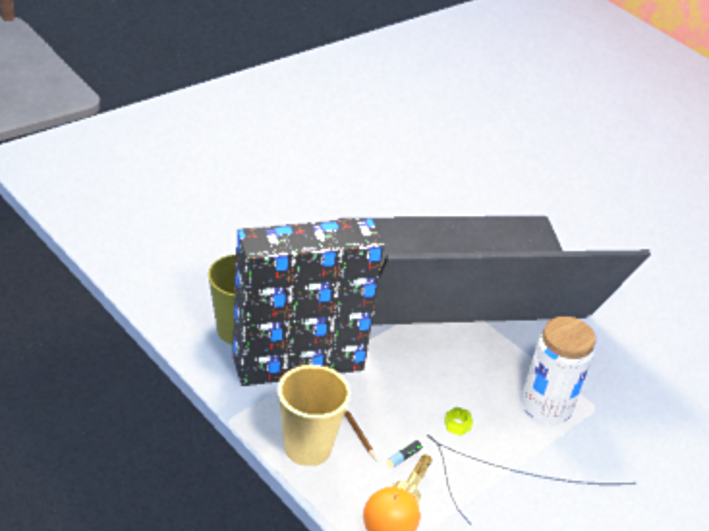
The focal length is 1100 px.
distance from camera to the jar at <559, 369>, in feet? No need to be exact.
Close to 4 ft.

Depth to the laptop at <489, 275>, please. Answer in feet. No need to be exact.
The laptop at <489, 275> sits about 5 ft away.

What distance is the box at <304, 298> from the camera at, in feet? No need to be exact.
Close to 4 ft.

Next, the distance between the box at <304, 298> and the jar at <559, 369>. Answer in feet. No need to be exact.
It's about 1 ft.

How far is the laptop at <489, 275> located from pixel <321, 402>, in feet? No need to be exact.
Estimated: 1 ft.

Does the camera see pixel <485, 228> from a shorter distance than pixel <286, 296>?
no

